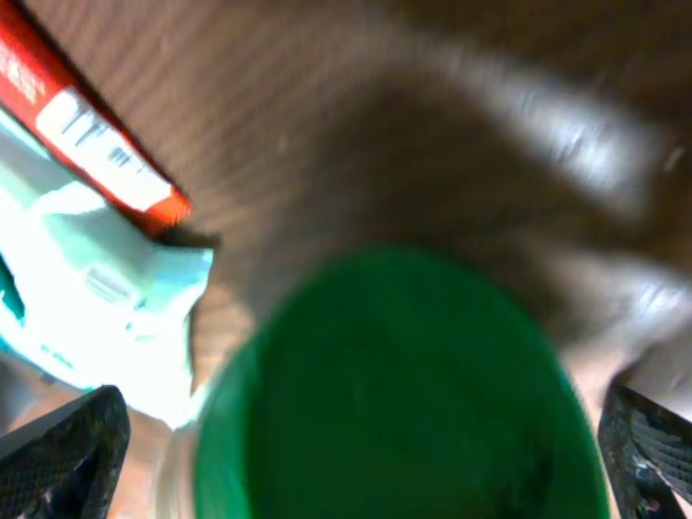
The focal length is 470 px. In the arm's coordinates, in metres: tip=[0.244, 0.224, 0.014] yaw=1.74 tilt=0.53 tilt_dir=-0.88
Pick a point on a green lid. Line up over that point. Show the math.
Green lid: pixel (431, 395)
Spot straight below the gripper: (411, 336)
Gap right in the picture ≈ 0.013 m
Gap up in the picture ≈ 0.014 m (as if seen from straight overhead; perspective puts the point's pixel below the landing spot)
Picture right, in the arm's axes = (cos(yaw), sin(yaw)) = (cos(1.74), sin(1.74)) = (-0.168, 0.986)
Picture up, in the arm's axes = (-sin(yaw), cos(yaw)) = (-0.986, -0.168)
Move = gap right · picture right + gap up · picture up = 0.013 · (-0.168, 0.986) + 0.014 · (-0.986, -0.168) = (-0.016, 0.010) m
New position = tip + move = (0.244, 0.224) + (-0.016, 0.010) = (0.228, 0.234) m
Length of the move = √((-0.016)² + 0.010²) = 0.019 m
Already lined up (within 0.02 m)? 0.019 < 0.02, so yes
